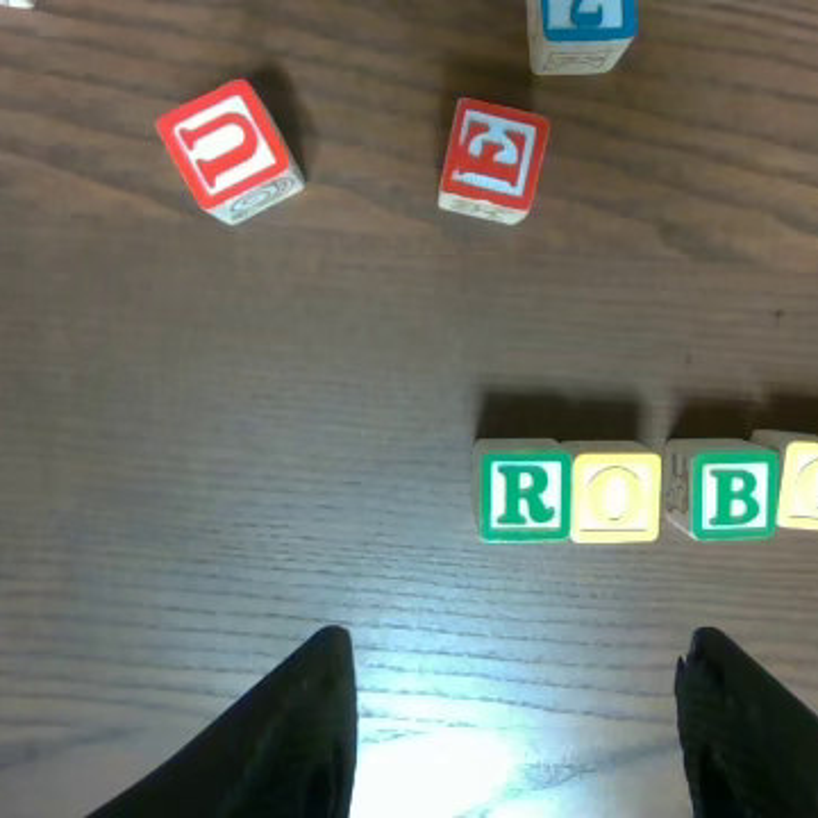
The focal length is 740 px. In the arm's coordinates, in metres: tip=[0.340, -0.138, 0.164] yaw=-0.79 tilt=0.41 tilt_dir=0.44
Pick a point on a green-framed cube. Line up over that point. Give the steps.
Green-framed cube: at (523, 466)
Where the gripper would land: (441, 468)
Gap right in the image: about 0.025 m
Gap up in the image: about 0.005 m
Image right, in the arm's axes = (cos(yaw), sin(yaw)) = (cos(-0.79), sin(-0.79)) = (0.704, -0.710)
Image up, in the arm's axes = (-sin(yaw), cos(yaw)) = (0.710, 0.704)
Move = gap right * image right + gap up * image up = 0.025 * (0.704, -0.710) + 0.005 * (0.710, 0.704) = (0.021, -0.014) m
Goal = tip + move = (0.340, -0.138) + (0.021, -0.014) = (0.361, -0.152) m
Distance to move = sqrt(0.021^2 + (-0.014)^2) = 0.025 m
Lined up before the move (within 0.02 m)? 0.025 >= 0.02, so no
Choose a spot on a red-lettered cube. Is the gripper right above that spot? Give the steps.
Red-lettered cube: at (221, 135)
Where the gripper would land: (441, 468)
Gap right in the image: about -0.067 m
Gap up in the image: about 0.106 m
Image right, in the arm's axes = (cos(yaw), sin(yaw)) = (cos(-0.79), sin(-0.79)) = (0.704, -0.710)
Image up, in the arm's axes = (-sin(yaw), cos(yaw)) = (0.710, 0.704)
Move = gap right * image right + gap up * image up = -0.067 * (0.704, -0.710) + 0.106 * (0.710, 0.704) = (0.028, 0.122) m
Goal = tip + move = (0.340, -0.138) + (0.028, 0.122) = (0.368, -0.016) m
Distance to move = sqrt(0.028^2 + 0.122^2) = 0.125 m
Lined up (within 0.02 m)? 0.125 >= 0.02, so no
